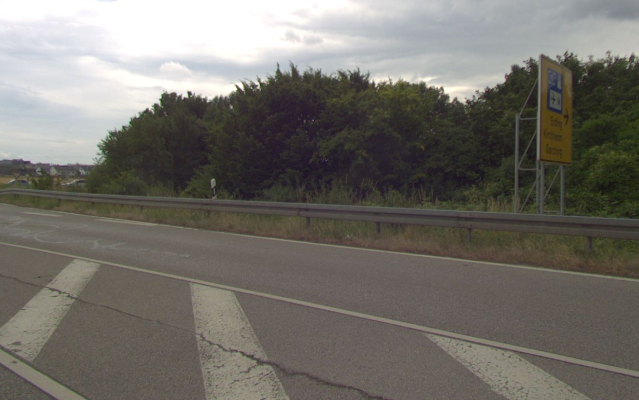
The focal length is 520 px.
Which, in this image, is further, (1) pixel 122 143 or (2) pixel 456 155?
(1) pixel 122 143

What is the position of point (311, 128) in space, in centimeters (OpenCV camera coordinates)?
(-35, -307, 2257)

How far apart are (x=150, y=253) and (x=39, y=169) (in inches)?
1075

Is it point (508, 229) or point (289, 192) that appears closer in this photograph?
point (508, 229)

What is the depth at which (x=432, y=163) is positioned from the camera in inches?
800

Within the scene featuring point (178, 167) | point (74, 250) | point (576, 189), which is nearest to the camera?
point (74, 250)

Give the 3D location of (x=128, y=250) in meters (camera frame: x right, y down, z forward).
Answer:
(-3.74, 0.96, 10.06)

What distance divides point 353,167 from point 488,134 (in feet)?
18.2

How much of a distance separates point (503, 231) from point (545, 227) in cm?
99

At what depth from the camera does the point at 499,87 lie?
830 inches

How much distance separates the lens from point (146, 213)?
52.6 feet

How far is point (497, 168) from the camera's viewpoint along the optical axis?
1913 cm

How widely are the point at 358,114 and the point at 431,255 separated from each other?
1352 centimetres

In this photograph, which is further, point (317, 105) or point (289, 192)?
point (317, 105)

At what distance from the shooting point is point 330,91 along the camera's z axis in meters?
23.2

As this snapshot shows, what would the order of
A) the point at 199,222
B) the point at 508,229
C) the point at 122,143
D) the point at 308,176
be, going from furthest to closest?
the point at 122,143
the point at 308,176
the point at 199,222
the point at 508,229

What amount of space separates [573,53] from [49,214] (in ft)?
71.7

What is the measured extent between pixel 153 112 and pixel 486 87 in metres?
33.8

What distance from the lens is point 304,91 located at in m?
22.8

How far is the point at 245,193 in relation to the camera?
22084 millimetres

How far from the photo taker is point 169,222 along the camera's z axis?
1522cm

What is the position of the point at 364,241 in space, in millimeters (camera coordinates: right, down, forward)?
(885, 798, 10474)

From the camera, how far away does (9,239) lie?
1180 centimetres
